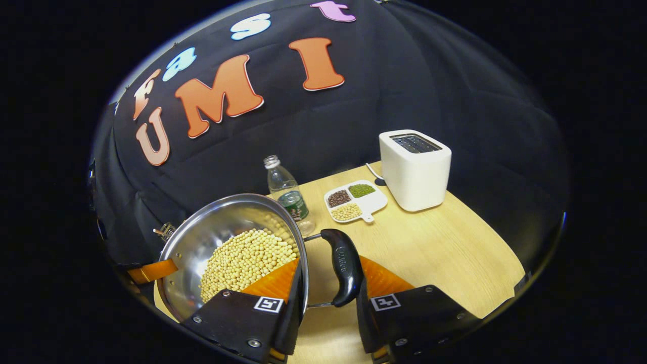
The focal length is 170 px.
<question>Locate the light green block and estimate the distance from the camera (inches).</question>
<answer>I'd need a view that shows the light green block, and this one doesn't.</answer>
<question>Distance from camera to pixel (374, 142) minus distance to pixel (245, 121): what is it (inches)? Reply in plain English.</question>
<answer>Roughly 5.3 inches farther from the camera.</answer>
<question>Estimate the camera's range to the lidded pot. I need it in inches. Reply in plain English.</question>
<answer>I don't see the lidded pot anywhere in the frame.</answer>
